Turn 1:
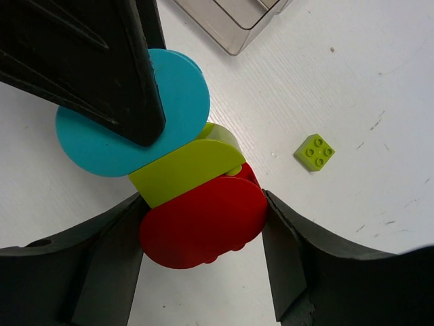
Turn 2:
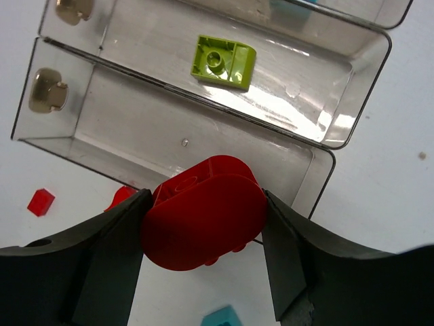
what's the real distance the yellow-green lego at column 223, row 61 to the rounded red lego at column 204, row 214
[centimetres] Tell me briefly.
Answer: They're about 14cm apart.
